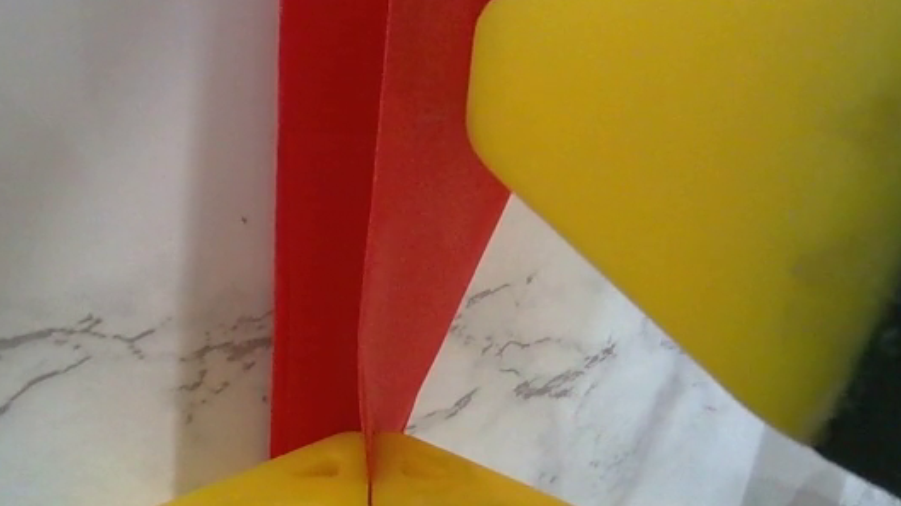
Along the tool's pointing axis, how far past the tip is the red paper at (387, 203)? ~0.4 in
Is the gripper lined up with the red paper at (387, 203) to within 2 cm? No
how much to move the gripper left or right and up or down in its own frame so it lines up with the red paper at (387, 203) 0.1 in right, then 1.5 in up
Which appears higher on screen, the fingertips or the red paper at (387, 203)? The red paper at (387, 203)
